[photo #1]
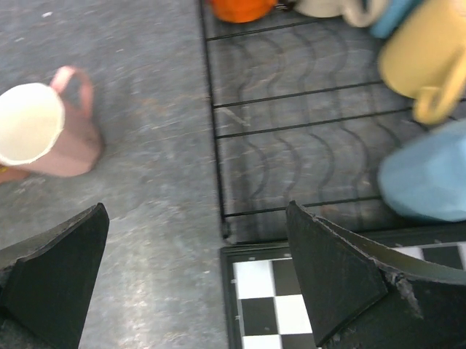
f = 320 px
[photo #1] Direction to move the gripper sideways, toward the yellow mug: right.
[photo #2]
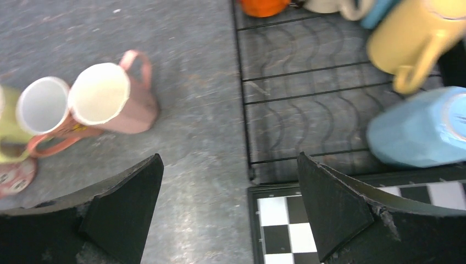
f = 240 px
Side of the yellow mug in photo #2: right.
